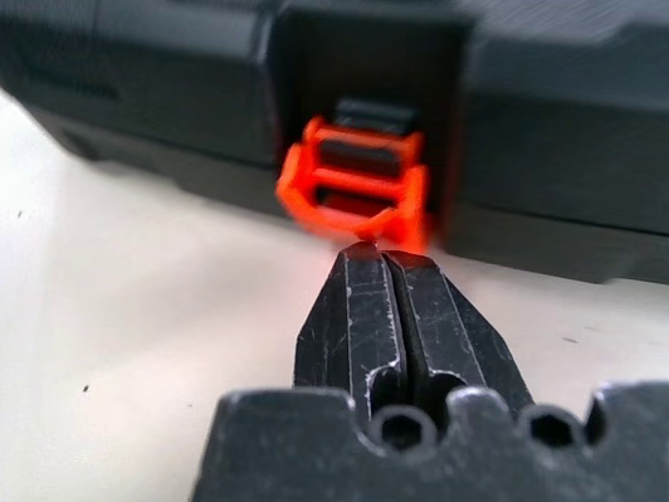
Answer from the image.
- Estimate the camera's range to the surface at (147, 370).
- It's 123 mm away.
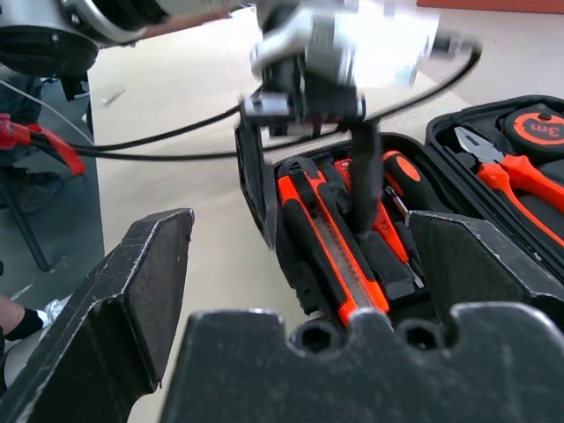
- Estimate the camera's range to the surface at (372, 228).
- It's 245 mm away.
